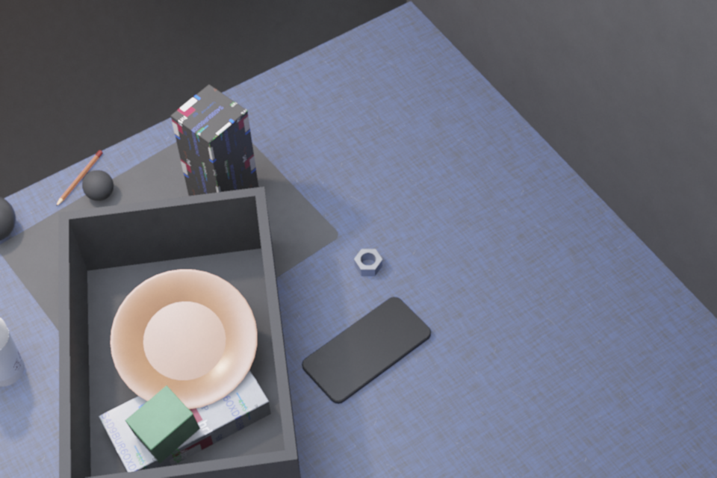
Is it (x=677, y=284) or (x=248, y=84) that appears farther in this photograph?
(x=248, y=84)

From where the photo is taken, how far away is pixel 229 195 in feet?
5.20

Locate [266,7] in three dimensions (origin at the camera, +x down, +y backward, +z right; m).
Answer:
(-0.593, -3.204, -0.236)

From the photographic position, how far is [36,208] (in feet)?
5.68

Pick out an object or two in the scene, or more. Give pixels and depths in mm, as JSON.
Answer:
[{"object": "nut", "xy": [368, 256], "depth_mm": 1662}, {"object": "phone", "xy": [366, 349], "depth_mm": 1580}]

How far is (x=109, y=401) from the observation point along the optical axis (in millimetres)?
1552

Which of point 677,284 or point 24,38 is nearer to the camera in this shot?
point 677,284

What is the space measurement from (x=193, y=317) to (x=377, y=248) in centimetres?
27.6

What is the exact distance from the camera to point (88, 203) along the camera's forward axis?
5.686 ft

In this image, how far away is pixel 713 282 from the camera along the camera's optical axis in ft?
5.15

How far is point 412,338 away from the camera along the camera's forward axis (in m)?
1.59

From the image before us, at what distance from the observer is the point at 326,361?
1571mm

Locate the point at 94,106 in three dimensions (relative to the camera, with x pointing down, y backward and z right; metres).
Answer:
(-0.320, -3.025, -0.637)

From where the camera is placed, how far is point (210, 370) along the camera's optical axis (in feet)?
5.01

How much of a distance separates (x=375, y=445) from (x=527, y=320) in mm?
262

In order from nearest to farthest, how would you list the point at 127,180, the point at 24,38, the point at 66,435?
the point at 66,435 < the point at 127,180 < the point at 24,38

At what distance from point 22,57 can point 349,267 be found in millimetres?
1748

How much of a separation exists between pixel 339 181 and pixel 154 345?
1.218 feet
